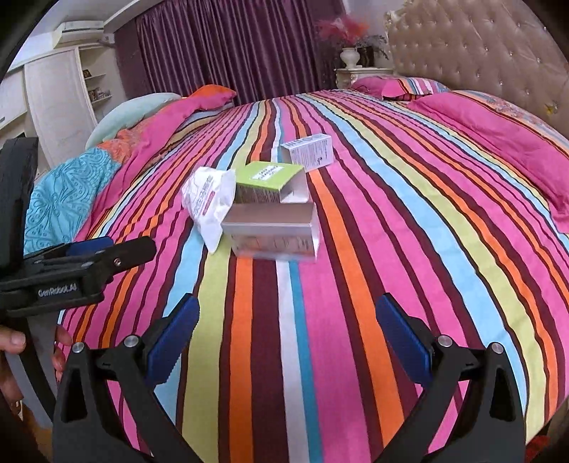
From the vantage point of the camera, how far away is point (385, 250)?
0.193 metres

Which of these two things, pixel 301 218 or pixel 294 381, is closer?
pixel 294 381

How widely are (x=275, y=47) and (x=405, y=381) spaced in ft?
9.318

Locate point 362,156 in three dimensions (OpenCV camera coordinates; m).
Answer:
(0.126, -0.131, 0.342)

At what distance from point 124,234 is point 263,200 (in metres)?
0.278

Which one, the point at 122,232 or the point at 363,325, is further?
the point at 122,232

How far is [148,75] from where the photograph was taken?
70.91 inches

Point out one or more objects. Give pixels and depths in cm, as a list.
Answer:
- bed (356, 356): 12.9 cm

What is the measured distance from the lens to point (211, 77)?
201.0cm

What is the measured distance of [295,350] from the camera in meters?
0.141

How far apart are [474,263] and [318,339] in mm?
168

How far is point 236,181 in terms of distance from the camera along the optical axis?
9.68 inches

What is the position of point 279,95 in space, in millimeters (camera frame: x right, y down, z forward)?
(-110, -1665, 2267)

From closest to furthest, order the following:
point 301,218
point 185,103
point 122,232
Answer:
point 301,218 → point 122,232 → point 185,103

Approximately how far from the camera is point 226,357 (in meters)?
0.144

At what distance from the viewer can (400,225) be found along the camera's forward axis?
0.691 feet

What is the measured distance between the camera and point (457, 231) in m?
0.187

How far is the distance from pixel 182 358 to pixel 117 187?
21.09 inches
